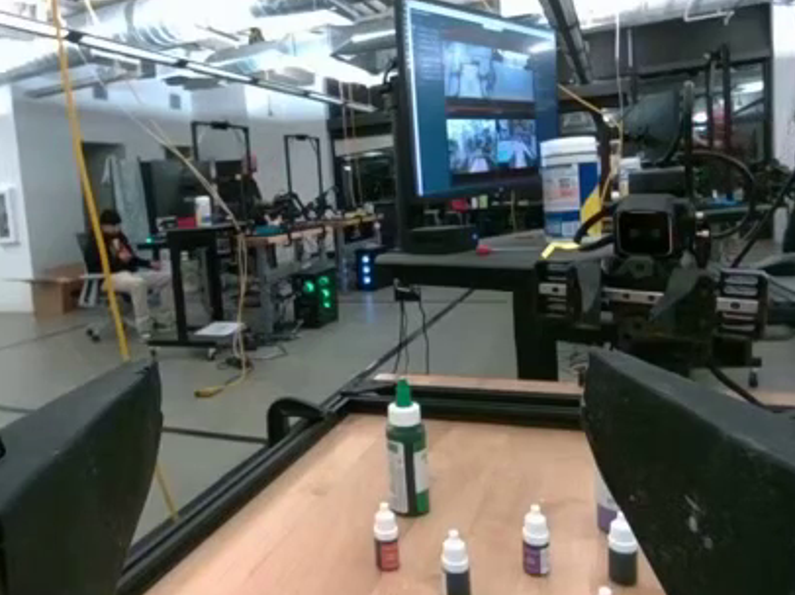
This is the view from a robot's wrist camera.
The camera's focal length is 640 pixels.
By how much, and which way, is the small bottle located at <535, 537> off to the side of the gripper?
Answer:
right by 0.156 metres
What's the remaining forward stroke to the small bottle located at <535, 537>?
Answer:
~0.270 metres
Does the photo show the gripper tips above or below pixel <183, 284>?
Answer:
below
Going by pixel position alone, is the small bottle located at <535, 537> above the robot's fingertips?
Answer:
no
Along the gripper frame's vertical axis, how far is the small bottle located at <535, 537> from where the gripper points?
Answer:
down by 0.296 metres
